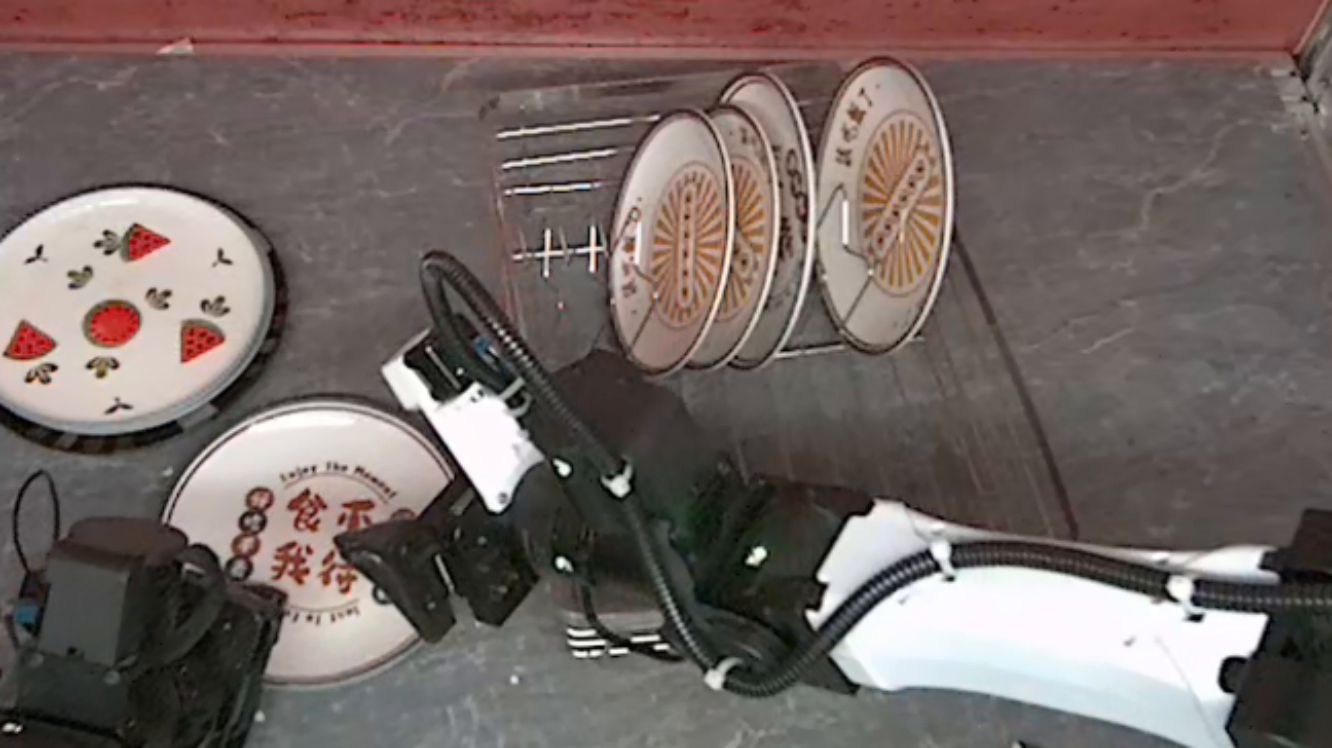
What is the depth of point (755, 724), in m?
0.887
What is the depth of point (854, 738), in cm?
88.3
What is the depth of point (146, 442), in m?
0.978
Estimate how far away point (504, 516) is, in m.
0.734
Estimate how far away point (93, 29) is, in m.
1.274
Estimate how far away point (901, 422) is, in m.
1.021
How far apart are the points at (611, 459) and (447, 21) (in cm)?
70.3
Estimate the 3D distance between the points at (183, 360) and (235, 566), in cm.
15.1
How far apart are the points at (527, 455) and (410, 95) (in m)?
0.530
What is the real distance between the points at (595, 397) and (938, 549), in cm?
16.2
